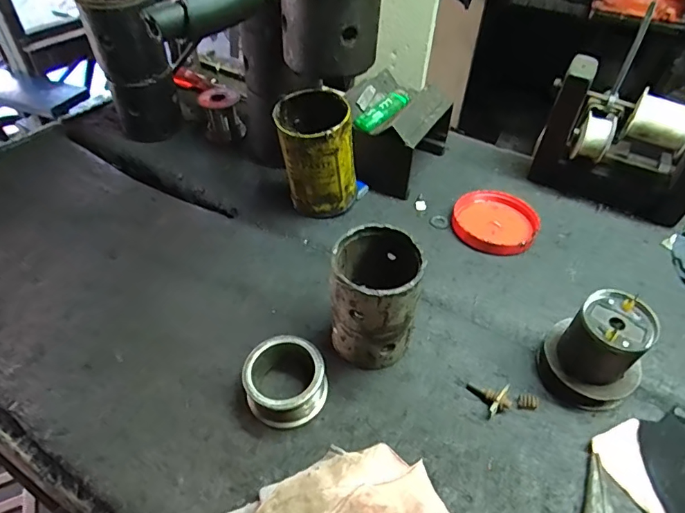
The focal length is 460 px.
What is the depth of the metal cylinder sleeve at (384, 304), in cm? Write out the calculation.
Endpoints: (385, 224), (358, 367)
Actual size ≈ 11.7 cm
Apparent size = √((385 − 358)² + (367 − 224)²) = 146 px
Depth = focal length × actual size ÷ apparent size = 460 × 11.7 ÷ 146 = 36.9 cm
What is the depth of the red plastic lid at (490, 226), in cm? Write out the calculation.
Endpoints: (450, 222), (540, 222)
Actual size ≈ 9.8 cm
Apparent size = 540 − 450 = 90 px
Depth = focal length × actual size ÷ apparent size = 460 × 9.8 ÷ 90 = 50.1 cm
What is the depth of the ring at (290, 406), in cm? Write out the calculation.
Endpoints: (284, 335), (284, 429)
Actual size ≈ 7.4 cm
Apparent size = 429 − 335 = 94 px
Depth = focal length × actual size ÷ apparent size = 460 × 7.4 ÷ 94 = 36.2 cm
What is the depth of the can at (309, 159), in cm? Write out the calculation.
Endpoints: (305, 89), (335, 216)
Actual size ≈ 13.9 cm
Apparent size = √((335 − 305)² + (216 − 89)²) = 130 px
Depth = focal length × actual size ÷ apparent size = 460 × 13.9 ÷ 130 = 49.2 cm
